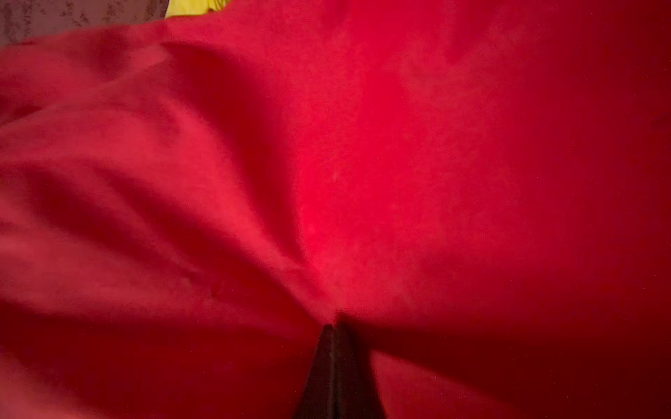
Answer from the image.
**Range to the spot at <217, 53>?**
approximately 9.6 centimetres

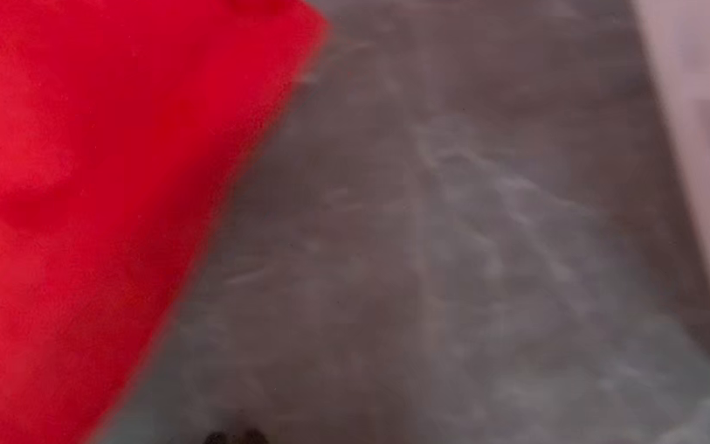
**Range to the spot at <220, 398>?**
approximately 10.1 centimetres

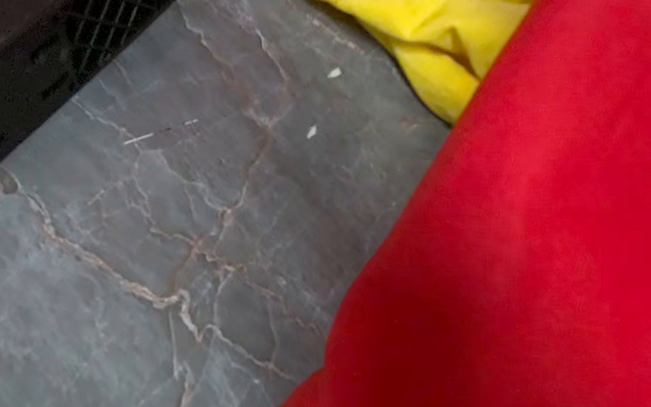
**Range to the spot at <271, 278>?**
approximately 14.1 centimetres

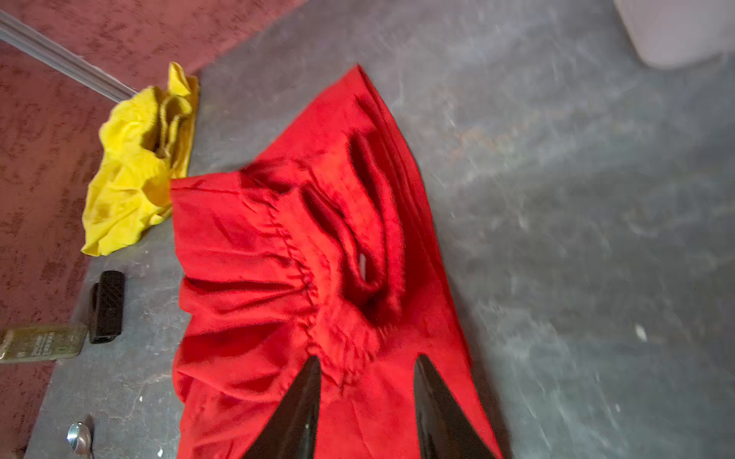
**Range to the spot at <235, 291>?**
approximately 24.2 centimetres

